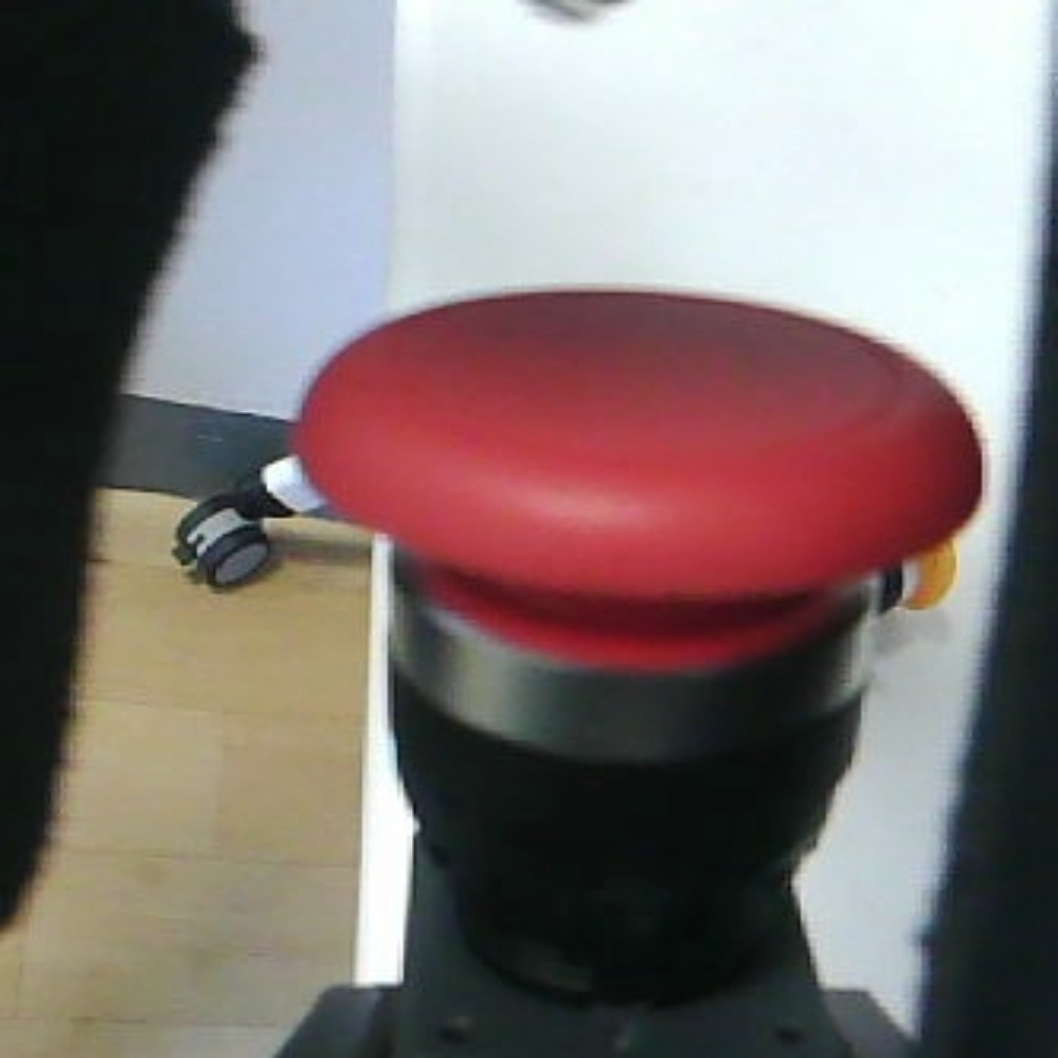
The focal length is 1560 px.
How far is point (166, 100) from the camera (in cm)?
7.8
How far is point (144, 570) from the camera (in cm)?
126.0
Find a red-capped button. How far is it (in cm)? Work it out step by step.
Position in the image: (598, 446)
Endpoints: (300, 455), (980, 455)
Span in pixels = 980 - 300 = 680 px
Physical span ~ 3.8 cm
Distance from the camera = focal length * physical span / span in pixels = 1560 * 3.8 / 680 = 8.7 cm
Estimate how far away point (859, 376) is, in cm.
9.1
